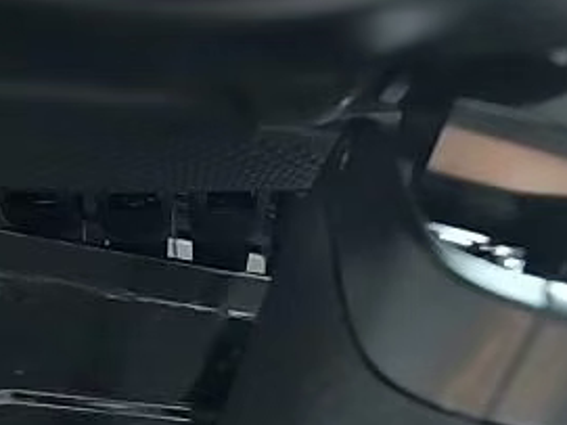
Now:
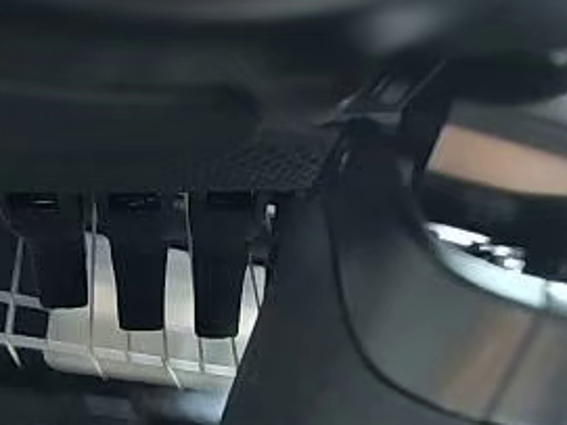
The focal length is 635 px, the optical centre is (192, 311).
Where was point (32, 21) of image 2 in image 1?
on the gripper
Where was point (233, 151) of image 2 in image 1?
on the gripper
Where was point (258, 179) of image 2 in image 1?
on the gripper
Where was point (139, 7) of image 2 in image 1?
on the gripper
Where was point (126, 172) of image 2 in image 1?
on the gripper
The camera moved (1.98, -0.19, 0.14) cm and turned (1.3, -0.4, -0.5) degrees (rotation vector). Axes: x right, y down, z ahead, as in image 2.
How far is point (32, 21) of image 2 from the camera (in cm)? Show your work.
Match in image 1: it moves with the camera, so can't triangulate
Depth by eye ≈ 5.1 cm
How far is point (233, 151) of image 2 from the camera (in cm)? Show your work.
Match in image 1: it moves with the camera, so can't triangulate
Depth by eye ≈ 7.5 cm
